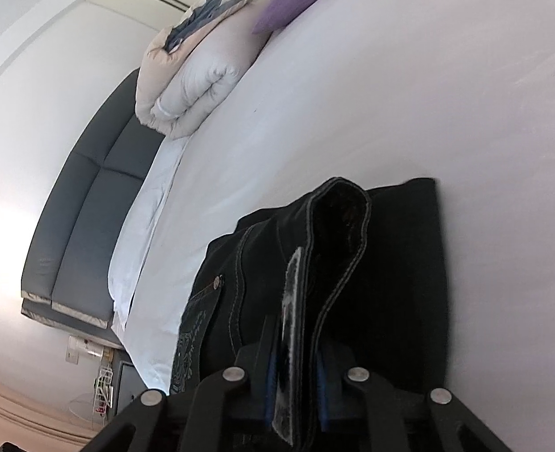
Q: Tell me how much more distant pixel x=114, y=99 is than pixel x=223, y=25.
A: 28.7 inches behind.
Q: need distance pixel x=109, y=408 to pixel x=100, y=72
A: Straight line: 97.8 inches.
Q: Depth of pixel x=147, y=116 from the viewer?
A: Its depth is about 49.3 inches.
Q: If you measured from the camera, would pixel x=100, y=72 or pixel x=120, y=387 be closer?
A: Pretty sure it's pixel x=120, y=387.
